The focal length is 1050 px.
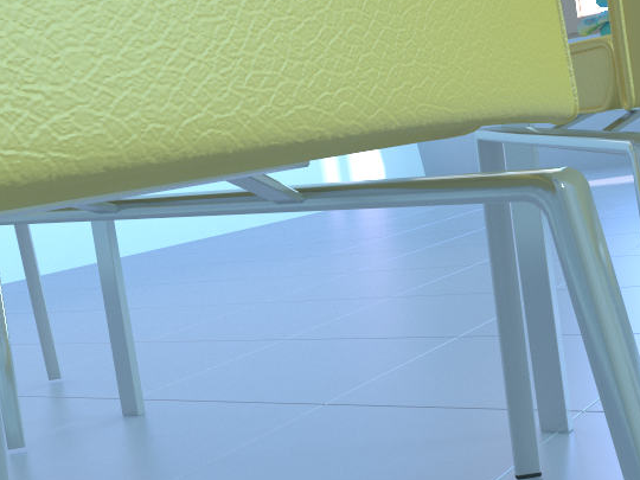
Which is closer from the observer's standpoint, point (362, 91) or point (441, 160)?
point (362, 91)

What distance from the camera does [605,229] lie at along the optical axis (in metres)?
2.87

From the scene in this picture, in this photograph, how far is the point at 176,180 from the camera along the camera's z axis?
0.81 ft

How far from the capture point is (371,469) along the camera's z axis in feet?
3.53

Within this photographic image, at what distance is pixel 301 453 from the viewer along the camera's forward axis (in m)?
1.17

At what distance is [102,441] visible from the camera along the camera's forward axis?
4.44 ft

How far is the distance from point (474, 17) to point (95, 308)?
257cm

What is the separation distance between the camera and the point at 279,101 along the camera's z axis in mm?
204

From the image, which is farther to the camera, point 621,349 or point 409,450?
point 409,450

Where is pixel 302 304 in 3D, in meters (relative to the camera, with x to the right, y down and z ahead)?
(-0.04, 0.14, 2.30)

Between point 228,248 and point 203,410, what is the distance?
263 cm

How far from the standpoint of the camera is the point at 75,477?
1209 mm

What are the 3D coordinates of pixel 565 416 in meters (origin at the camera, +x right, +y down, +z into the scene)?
(0.26, 0.18, 1.10)

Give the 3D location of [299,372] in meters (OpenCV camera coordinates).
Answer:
(-0.03, 0.20, 1.60)

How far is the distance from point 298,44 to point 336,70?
13 mm

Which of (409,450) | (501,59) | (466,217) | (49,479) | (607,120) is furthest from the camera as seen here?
(607,120)

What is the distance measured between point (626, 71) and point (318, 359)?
1172 millimetres

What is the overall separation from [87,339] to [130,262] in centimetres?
183

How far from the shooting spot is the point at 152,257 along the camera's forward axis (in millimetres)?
4131

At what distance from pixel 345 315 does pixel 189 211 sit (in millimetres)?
1612

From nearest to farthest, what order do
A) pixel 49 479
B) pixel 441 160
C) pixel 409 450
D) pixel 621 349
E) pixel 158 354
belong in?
pixel 621 349 → pixel 409 450 → pixel 49 479 → pixel 158 354 → pixel 441 160

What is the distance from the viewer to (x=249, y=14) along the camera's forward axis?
20 centimetres

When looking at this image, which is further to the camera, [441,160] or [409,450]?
[441,160]
